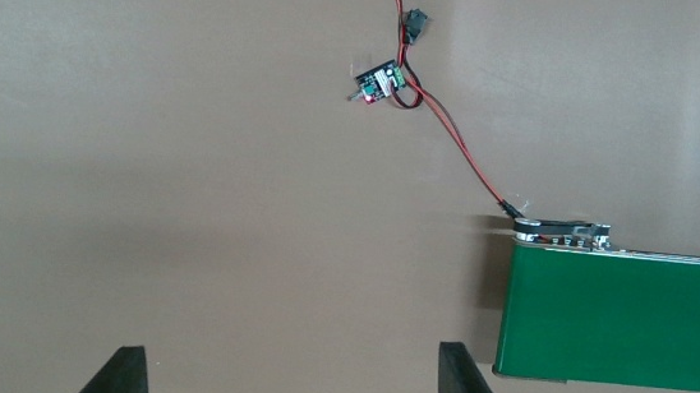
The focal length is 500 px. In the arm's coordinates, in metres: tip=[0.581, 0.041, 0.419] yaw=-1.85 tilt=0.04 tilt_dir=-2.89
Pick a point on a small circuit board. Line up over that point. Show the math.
Small circuit board: at (383, 79)
Where the gripper would land: (311, 176)
Gap right in the image: about 0.086 m
Gap up in the image: about 0.111 m
Image right, in the arm's axes = (cos(yaw), sin(yaw)) = (cos(-1.85), sin(-1.85)) = (-0.276, -0.961)
Image up, in the arm's axes = (-sin(yaw), cos(yaw)) = (0.961, -0.276)
Move = gap right * image right + gap up * image up = 0.086 * (-0.276, -0.961) + 0.111 * (0.961, -0.276) = (0.083, -0.113) m
Target = tip + move = (0.581, 0.041) + (0.083, -0.113) = (0.664, -0.072) m
Distance to move = sqrt(0.083^2 + (-0.113)^2) = 0.140 m
Lined up before the move (within 0.02 m)? 0.140 >= 0.02, so no
